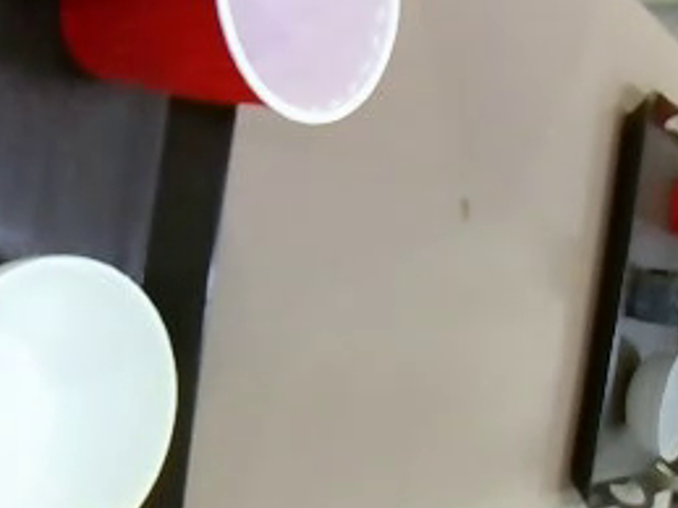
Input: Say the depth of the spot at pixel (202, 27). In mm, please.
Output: About 335 millimeters
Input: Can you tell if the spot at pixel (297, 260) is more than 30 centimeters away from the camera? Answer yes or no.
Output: Yes
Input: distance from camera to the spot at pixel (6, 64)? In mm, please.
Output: About 375 millimeters
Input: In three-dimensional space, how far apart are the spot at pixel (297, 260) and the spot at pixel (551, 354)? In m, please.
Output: About 0.472 meters
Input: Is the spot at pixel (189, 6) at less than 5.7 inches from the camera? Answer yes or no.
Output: No
